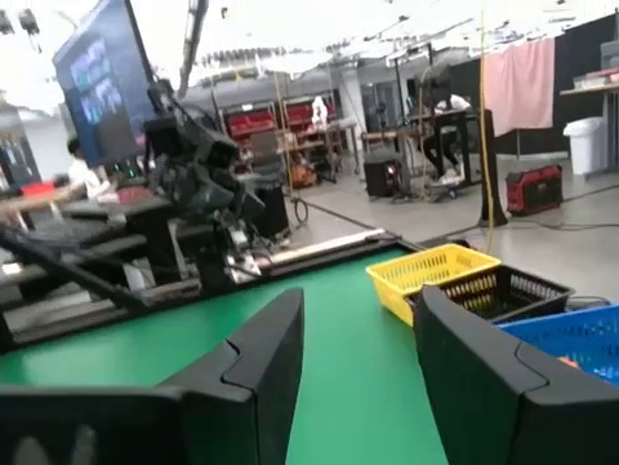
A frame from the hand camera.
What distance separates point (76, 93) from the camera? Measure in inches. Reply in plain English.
From where the picture was taken, point (76, 93) is about 59.9 inches away.

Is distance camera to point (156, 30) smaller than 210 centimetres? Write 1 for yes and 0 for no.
0

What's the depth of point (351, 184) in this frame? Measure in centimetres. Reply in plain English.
From where the picture was taken, point (351, 184) is about 571.5 centimetres away.

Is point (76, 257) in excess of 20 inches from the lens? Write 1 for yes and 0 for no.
1

